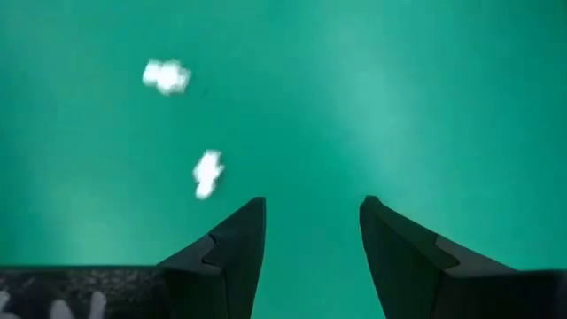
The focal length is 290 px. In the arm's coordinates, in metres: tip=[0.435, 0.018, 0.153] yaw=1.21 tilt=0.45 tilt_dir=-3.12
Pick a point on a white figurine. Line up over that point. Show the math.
White figurine: at (207, 171)
Going straight down, the gripper lands at: (325, 192)
Error right in the picture ~ -0.098 m
Error up in the picture ~ 0.017 m
Picture right, in the arm's axes = (cos(yaw), sin(yaw)) = (cos(1.21), sin(1.21)) = (0.353, 0.936)
Picture up, in the arm's axes = (-sin(yaw), cos(yaw)) = (-0.936, 0.353)
Move = error right * picture right + error up * picture up = -0.098 * (0.353, 0.936) + 0.017 * (-0.936, 0.353) = (-0.051, -0.086) m
New position = tip + move = (0.435, 0.018) + (-0.051, -0.086) = (0.384, -0.068) m
Distance to move = sqrt((-0.051)**2 + (-0.086)**2) = 0.100 m
Already lined up (within 0.02 m)? 0.100 >= 0.02, so no
